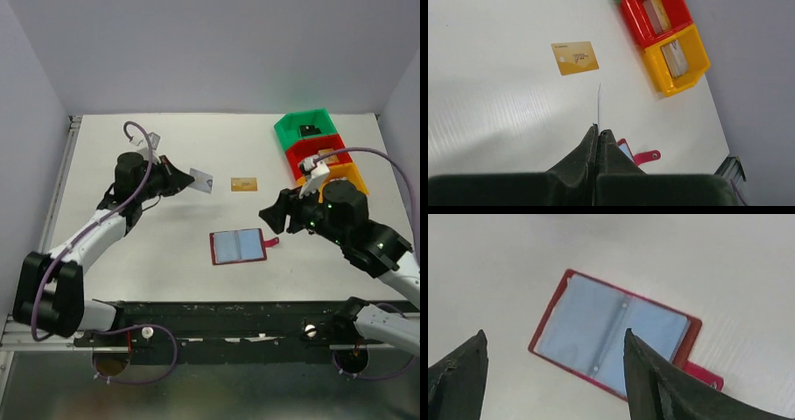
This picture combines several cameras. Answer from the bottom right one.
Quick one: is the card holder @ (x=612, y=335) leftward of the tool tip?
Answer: No.
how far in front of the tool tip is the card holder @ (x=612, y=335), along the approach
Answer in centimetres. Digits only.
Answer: 14.0
